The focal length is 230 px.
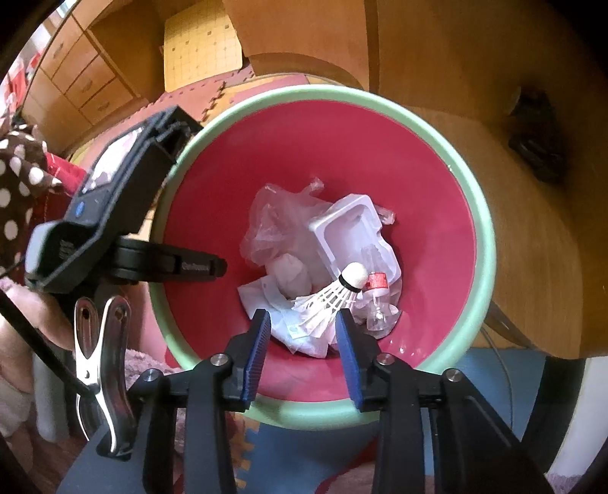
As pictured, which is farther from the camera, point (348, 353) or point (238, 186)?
point (238, 186)

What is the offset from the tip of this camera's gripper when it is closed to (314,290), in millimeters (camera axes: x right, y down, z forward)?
(11, 11, 186)

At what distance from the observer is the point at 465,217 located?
135mm

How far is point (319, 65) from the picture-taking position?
0.523 meters

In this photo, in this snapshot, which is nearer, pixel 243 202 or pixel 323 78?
pixel 243 202

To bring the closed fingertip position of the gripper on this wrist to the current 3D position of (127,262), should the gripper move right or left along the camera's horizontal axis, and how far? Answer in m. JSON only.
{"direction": "left", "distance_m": 0.088}

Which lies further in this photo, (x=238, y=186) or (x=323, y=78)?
(x=323, y=78)

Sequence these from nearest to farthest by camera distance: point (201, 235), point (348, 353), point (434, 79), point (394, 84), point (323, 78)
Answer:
1. point (348, 353)
2. point (201, 235)
3. point (434, 79)
4. point (394, 84)
5. point (323, 78)

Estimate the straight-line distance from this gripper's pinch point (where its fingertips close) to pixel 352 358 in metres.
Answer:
0.048

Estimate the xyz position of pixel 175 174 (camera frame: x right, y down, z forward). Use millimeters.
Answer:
(-114, -71, 174)

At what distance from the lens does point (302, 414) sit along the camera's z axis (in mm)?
99

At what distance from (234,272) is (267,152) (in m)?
0.145

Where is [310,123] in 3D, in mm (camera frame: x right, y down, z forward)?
(5, -126, 198)

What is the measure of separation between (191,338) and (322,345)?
0.143m

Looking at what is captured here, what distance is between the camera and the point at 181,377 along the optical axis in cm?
7.3

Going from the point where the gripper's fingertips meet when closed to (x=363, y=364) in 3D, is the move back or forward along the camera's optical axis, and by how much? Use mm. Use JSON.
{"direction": "back", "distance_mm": 51}

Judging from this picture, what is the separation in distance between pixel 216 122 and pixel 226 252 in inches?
5.73

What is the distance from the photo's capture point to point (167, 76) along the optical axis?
0.716 metres

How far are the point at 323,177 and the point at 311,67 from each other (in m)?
0.578

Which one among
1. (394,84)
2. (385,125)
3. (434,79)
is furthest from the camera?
(394,84)

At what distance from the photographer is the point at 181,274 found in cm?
12.1

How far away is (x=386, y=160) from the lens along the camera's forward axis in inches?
7.92

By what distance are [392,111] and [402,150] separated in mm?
37

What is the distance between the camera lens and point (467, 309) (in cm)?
10.2

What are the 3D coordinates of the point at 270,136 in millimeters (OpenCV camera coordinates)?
(-34, -116, 206)

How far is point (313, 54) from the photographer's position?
46.3 cm

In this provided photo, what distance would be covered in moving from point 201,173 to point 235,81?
746 millimetres
